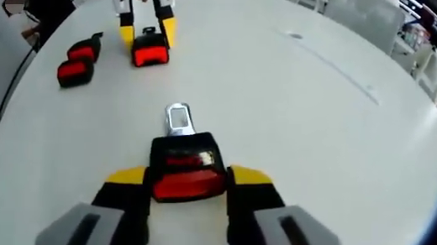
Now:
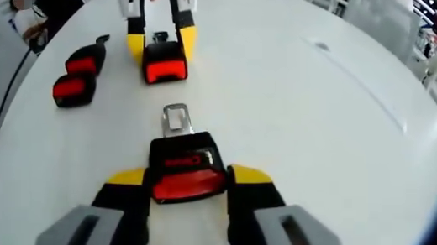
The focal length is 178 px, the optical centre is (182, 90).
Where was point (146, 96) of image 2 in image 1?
[135, 77]
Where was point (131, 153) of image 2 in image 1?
[124, 114]
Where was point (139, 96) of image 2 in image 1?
[129, 77]
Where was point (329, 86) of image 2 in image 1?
[299, 66]
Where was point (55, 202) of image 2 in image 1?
[56, 159]
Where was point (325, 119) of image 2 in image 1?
[292, 90]
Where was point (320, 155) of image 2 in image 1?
[287, 116]
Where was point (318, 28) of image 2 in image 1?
[295, 22]
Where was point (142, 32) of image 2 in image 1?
[131, 24]
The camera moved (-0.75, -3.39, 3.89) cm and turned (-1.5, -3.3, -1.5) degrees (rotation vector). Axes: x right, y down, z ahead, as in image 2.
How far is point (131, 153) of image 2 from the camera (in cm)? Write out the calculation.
In image 1: (124, 114)
Lens distortion: too large to triangulate
Depth by eye ≈ 13.8 cm
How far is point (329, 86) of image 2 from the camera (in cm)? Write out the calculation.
In image 1: (299, 66)
Lens distortion: too large to triangulate
Depth by eye ≈ 18.9 cm
